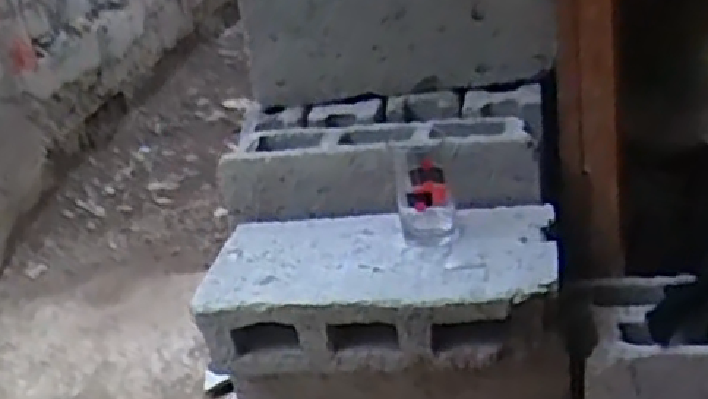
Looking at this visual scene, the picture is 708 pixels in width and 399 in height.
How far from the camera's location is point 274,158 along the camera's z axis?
1.116 metres

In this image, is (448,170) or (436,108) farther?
(436,108)

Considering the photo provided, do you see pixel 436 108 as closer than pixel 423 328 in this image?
No

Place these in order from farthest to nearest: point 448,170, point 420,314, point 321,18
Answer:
1. point 321,18
2. point 448,170
3. point 420,314

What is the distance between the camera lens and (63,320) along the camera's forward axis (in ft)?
8.031

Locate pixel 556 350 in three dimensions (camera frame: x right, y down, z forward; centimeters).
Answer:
(22.7, 17.0, 100.5)

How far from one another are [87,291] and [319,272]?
1.804 meters

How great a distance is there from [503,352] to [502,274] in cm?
8.6

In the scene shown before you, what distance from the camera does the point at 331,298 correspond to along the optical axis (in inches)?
37.38

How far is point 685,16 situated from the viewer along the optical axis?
1372mm

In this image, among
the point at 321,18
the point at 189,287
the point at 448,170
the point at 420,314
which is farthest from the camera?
the point at 189,287

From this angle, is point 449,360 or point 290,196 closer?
point 449,360

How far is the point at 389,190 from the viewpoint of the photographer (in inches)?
42.30

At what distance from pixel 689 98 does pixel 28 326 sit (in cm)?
190.7

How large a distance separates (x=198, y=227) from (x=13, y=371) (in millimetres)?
886

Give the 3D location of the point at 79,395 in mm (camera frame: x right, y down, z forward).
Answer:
(-661, 473, 2079)

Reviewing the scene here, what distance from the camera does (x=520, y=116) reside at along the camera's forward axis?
43.83 inches

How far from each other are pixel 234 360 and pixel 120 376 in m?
1.253

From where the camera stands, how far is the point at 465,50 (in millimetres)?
1188

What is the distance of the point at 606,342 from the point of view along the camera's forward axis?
0.958 metres

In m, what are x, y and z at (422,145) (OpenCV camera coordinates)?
(0.079, -0.063, 1.055)

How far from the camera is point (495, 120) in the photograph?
1.132 meters

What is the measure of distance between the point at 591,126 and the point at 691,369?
12.97 inches
